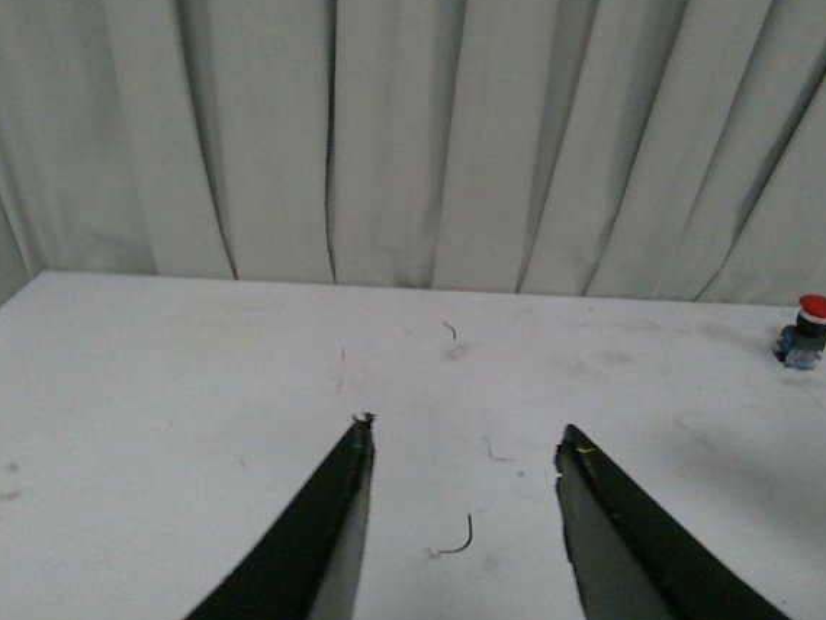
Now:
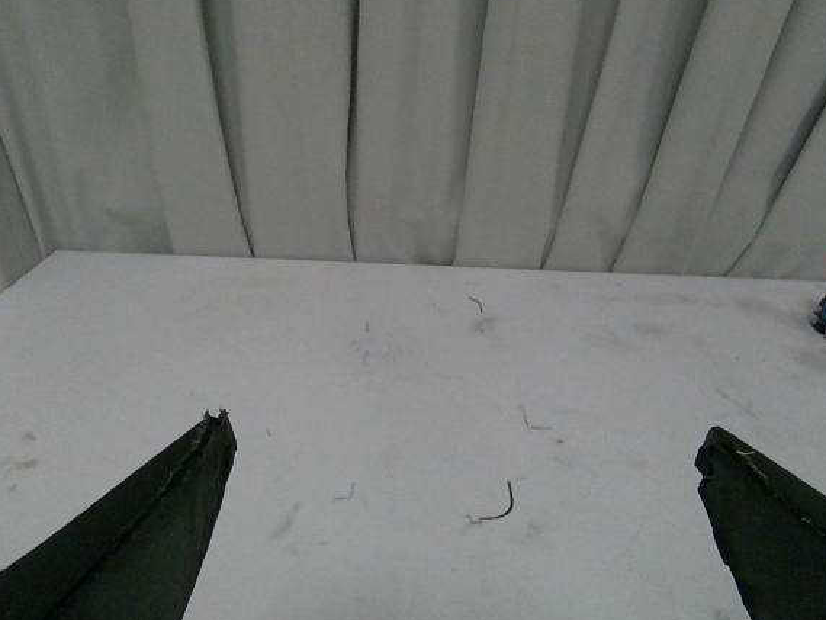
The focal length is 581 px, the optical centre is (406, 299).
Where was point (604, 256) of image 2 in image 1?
[577, 281]
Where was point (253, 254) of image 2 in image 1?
[235, 276]
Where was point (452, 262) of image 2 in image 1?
[429, 285]
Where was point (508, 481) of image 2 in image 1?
[469, 514]
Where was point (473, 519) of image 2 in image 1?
[433, 552]
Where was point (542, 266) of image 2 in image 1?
[517, 290]
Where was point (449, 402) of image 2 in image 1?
[417, 433]
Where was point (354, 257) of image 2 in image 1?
[334, 280]
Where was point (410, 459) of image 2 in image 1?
[376, 491]
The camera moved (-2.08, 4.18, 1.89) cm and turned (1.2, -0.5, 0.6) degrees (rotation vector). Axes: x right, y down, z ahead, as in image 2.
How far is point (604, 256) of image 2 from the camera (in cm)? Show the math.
Same point in image 1: (577, 281)
Lens distortion: small
Corrected for the turn = (577, 281) rotated by (-1.2, 0.5, -0.6) degrees = (582, 291)
Disparity in y = 291 - 256 = 35 px
Pixels from centre = 291 - 299 = -8 px
Depth = (focal length × move down - pixels from centre × move ahead) / disparity = (581 × 4.18 - (-8) × 1.89) / 35 = (2428.58 - (-15.12)) / 35 = 2443.7 / 35 = 69.8 cm
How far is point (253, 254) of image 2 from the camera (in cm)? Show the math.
Same point in image 1: (235, 276)
Lens distortion: small
Corrected for the turn = (235, 276) rotated by (-1.2, 0.5, -0.6) degrees = (240, 290)
Disparity in y = 290 - 254 = 36 px
Pixels from centre = 290 - 299 = -9 px
Depth = (focal length × move down - pixels from centre × move ahead) / disparity = (581 × 4.18 - (-9) × 1.89) / 36 = (2428.58 - (-17.01)) / 36 = 2445.59 / 36 = 67.9 cm
